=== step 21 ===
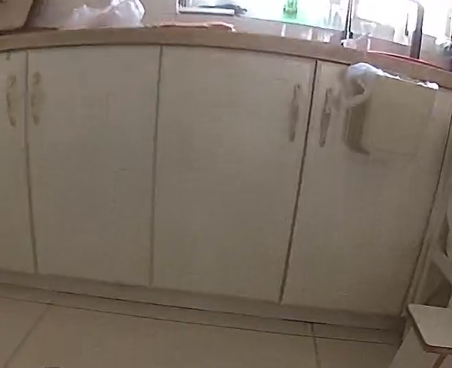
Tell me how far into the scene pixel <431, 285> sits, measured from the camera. 41.2 inches
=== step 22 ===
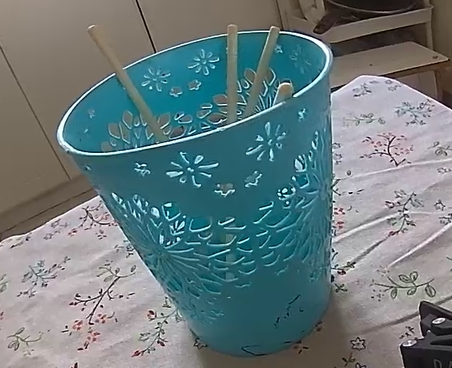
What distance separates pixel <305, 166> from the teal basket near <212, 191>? 1.7 inches
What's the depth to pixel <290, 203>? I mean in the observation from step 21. 43.8 inches
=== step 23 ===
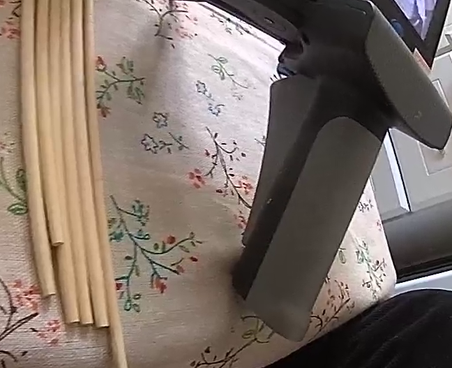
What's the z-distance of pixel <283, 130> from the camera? 7.9 inches
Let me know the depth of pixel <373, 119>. 7.0 inches
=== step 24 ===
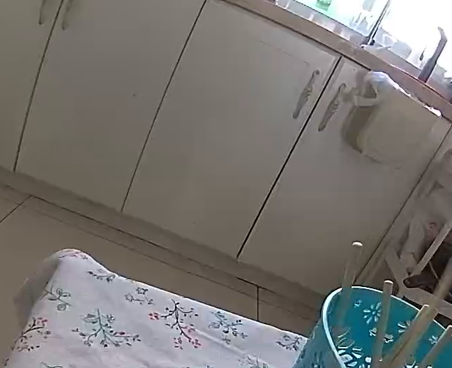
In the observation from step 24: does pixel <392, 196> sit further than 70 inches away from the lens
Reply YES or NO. NO
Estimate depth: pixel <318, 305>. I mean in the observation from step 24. 52.6 inches
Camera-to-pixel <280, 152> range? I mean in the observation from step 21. 42.6 inches
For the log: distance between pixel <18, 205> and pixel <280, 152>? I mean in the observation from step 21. 30.1 inches
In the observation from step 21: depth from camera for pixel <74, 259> 47.6 inches
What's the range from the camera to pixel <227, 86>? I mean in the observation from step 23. 10.6 inches
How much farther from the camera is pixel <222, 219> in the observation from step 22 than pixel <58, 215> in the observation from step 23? 1.4 inches
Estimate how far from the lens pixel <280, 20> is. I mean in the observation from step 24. 42.0 inches
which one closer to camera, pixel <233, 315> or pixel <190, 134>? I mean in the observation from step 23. pixel <233, 315>
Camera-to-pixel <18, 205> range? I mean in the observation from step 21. 46.1 inches
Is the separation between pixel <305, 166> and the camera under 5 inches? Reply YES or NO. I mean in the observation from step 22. NO
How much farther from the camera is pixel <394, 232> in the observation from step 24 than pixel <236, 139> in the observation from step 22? 42.2 inches
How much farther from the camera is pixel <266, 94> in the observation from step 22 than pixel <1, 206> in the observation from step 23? 4.9 inches
